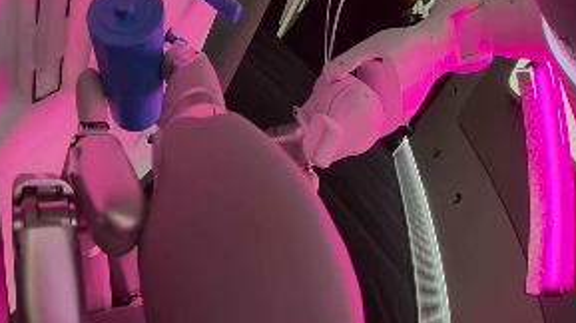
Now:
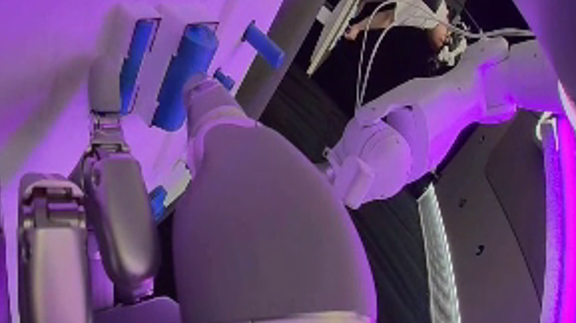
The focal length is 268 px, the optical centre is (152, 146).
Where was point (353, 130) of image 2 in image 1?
[322, 86]
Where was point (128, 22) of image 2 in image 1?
out of view
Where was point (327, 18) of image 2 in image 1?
out of view
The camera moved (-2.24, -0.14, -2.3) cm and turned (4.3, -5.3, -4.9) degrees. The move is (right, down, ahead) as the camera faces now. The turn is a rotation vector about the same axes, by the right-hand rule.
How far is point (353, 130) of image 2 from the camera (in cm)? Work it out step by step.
In image 1: (322, 86)
Lens distortion: too large to triangulate
Depth ≈ 33.5 cm
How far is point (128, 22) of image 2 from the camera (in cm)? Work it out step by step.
In image 1: out of view, so can't triangulate
Depth ≈ 12.5 cm
